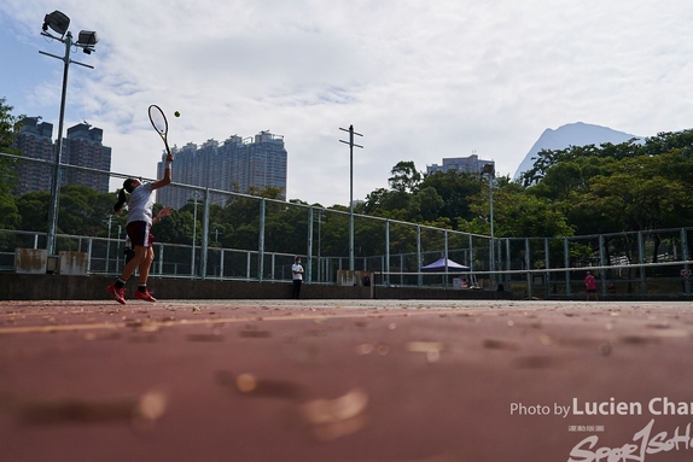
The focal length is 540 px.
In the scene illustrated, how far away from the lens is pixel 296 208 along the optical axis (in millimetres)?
15946

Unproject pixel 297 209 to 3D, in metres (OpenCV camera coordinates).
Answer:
(-1.47, -0.65, 16.08)

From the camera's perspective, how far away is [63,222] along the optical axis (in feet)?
34.5

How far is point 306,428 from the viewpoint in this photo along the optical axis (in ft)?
1.56

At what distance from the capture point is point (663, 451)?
0.53 metres

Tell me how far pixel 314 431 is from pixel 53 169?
11814 mm

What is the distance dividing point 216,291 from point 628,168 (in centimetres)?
3608

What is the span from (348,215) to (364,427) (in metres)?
17.8

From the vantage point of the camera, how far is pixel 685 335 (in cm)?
117

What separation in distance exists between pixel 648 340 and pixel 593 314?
4.45 ft

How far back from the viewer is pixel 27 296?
361 inches

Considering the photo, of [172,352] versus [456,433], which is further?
[172,352]

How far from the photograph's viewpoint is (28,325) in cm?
167

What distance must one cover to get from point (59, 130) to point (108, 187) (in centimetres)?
189

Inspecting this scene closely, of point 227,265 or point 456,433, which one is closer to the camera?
point 456,433

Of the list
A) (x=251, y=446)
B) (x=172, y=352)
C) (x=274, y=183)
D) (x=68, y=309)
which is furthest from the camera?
(x=274, y=183)

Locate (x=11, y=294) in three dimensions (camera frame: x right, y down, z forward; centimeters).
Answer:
(-573, 109, 902)

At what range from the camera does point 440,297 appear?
20.2 m

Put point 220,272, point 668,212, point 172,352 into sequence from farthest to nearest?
point 668,212
point 220,272
point 172,352

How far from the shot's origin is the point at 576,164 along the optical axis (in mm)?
47596

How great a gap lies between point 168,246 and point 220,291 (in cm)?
204

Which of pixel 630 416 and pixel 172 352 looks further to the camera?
pixel 172 352

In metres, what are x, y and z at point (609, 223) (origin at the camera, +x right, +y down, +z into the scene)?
(18.89, -0.52, 39.08)
